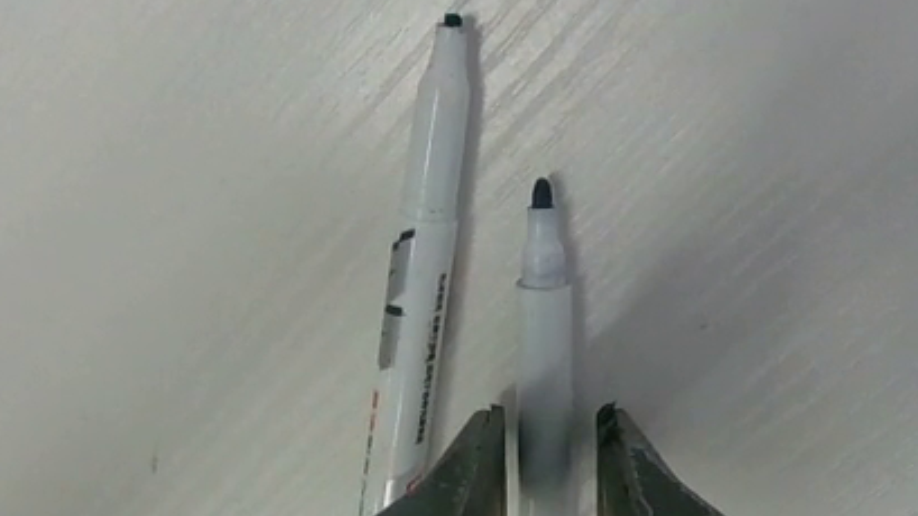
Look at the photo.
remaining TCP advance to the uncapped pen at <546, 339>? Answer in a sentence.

The gripper's remaining advance to be level with the uncapped pen at <546, 339> is 0.7 centimeters.

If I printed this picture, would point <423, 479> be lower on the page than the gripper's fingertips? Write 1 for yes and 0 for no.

1.

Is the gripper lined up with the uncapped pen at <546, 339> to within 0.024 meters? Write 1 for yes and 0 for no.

1

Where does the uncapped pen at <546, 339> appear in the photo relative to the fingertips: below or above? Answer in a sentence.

In the photo, the uncapped pen at <546, 339> is above the fingertips.

